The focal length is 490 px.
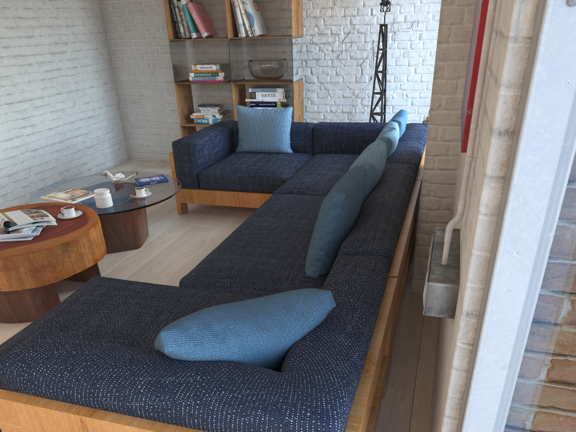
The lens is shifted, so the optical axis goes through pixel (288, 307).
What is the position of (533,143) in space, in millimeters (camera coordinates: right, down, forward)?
(392, -261, 782)

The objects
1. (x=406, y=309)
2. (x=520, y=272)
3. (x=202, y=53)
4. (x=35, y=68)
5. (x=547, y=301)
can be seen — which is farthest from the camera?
(x=202, y=53)

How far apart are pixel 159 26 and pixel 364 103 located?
2.41 meters

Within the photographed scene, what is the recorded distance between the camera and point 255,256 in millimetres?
2467

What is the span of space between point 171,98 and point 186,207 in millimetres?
2061

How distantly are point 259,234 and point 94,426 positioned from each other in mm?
1606

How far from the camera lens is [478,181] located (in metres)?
1.05

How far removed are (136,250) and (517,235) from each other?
323cm

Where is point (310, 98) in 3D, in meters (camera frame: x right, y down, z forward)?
(0.24, -2.25, 5.27)

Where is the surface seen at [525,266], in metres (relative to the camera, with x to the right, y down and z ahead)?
(0.43, -0.07, 0.88)

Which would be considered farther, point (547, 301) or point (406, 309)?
point (406, 309)

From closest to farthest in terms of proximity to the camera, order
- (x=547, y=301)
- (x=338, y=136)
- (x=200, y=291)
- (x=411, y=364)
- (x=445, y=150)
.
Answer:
1. (x=547, y=301)
2. (x=200, y=291)
3. (x=411, y=364)
4. (x=445, y=150)
5. (x=338, y=136)

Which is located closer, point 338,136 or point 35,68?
point 338,136

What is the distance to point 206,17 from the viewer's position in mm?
5061

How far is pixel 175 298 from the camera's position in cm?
213

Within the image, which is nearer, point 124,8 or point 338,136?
point 338,136

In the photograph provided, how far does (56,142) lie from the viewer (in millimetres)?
5048

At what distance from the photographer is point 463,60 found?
7.64 feet

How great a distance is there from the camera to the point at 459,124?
2466 millimetres

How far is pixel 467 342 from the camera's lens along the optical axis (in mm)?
1085

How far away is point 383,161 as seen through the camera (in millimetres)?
2884

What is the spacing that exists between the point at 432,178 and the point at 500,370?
73.2 inches

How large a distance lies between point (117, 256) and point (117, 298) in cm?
158
